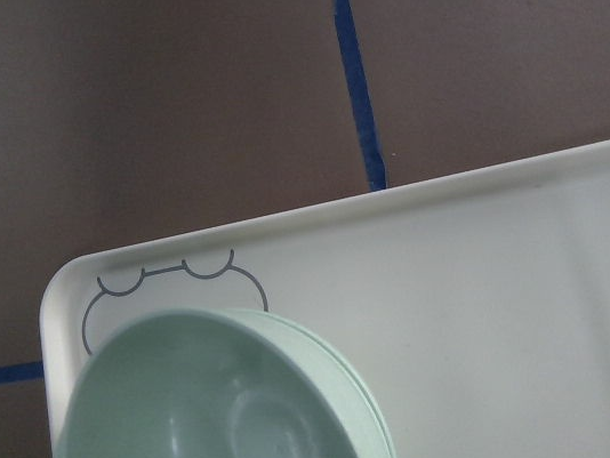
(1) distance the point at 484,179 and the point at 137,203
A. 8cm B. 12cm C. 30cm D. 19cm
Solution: D. 19cm
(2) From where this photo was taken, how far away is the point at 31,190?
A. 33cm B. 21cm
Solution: A. 33cm
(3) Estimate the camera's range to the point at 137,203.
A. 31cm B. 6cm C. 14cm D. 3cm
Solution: A. 31cm
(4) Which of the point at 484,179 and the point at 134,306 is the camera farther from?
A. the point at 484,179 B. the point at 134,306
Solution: B. the point at 134,306
